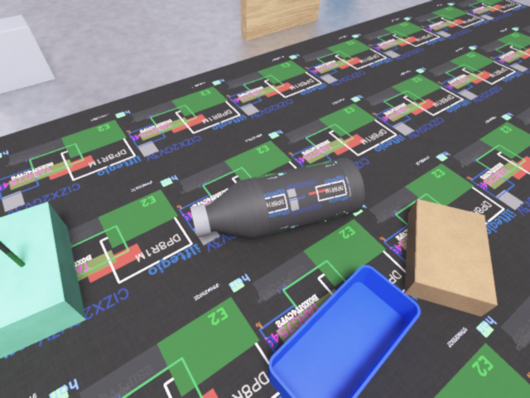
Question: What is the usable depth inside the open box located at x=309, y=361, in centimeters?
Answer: 3

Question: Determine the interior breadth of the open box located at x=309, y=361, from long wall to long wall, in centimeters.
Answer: 5

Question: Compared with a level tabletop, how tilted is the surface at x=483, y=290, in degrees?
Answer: 0

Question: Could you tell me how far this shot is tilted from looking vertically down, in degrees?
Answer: 40

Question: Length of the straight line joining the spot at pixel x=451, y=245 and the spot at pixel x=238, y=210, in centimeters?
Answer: 20

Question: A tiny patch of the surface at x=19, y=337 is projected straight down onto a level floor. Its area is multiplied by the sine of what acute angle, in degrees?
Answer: 0

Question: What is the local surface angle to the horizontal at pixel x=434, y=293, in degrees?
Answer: 90

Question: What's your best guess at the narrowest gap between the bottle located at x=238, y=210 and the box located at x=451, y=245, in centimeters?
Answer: 5

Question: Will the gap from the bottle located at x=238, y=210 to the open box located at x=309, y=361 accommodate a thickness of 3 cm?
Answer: Yes.

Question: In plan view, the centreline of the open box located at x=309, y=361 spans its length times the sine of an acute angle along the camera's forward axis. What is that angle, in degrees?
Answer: 43

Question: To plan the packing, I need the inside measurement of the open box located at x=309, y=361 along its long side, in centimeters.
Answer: 12

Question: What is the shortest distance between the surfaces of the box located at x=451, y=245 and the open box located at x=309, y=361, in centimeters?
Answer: 2

